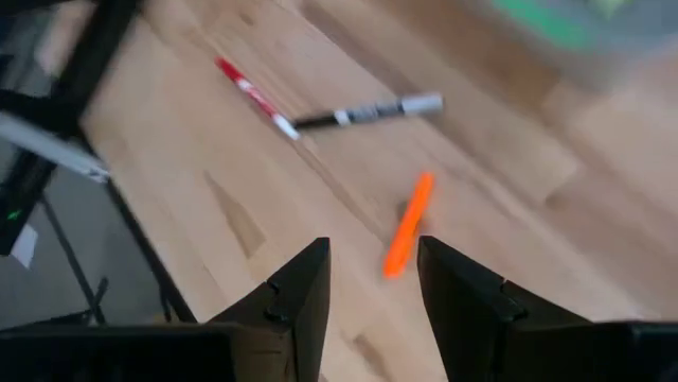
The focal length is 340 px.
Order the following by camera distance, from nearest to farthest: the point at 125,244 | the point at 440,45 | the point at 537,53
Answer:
the point at 537,53, the point at 440,45, the point at 125,244

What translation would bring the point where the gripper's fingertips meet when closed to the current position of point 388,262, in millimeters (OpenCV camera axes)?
(25, 38, 164)

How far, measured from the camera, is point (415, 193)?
269 mm

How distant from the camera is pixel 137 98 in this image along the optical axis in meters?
0.442

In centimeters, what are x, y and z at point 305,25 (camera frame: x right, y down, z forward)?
(-3.7, -15.9, 33.0)

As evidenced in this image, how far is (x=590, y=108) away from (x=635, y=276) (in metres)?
0.110

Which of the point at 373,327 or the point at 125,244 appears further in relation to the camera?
the point at 125,244

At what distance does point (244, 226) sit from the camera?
353mm

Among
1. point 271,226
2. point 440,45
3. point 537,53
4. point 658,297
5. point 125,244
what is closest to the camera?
point 658,297

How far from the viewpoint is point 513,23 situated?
0.247 m

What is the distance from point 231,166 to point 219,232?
73 mm

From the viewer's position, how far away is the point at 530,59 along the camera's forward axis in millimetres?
243

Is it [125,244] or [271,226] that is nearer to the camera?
[271,226]

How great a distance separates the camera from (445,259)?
0.284 feet

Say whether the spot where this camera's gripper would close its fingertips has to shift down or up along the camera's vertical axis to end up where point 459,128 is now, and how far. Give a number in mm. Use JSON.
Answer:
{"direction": "up", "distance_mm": 66}

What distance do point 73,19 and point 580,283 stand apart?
2.271ft

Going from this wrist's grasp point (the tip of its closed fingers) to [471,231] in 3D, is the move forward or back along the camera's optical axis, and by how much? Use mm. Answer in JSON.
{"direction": "forward", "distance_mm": 147}

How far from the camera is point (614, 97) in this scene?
22.0 cm

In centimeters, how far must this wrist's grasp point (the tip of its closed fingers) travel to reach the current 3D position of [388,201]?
17.9

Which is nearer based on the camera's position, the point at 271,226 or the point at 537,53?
the point at 537,53

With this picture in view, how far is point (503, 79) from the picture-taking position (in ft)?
0.822

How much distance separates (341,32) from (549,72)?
17.5 centimetres

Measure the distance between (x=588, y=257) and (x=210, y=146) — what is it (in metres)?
0.359

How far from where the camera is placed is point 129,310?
0.425 metres

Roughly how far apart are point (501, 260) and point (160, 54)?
0.446 meters

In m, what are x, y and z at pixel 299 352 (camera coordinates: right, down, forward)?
(-0.008, 0.030, 0.064)

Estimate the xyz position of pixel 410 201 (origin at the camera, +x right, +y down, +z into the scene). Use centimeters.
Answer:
(5.3, 0.8, 27.6)
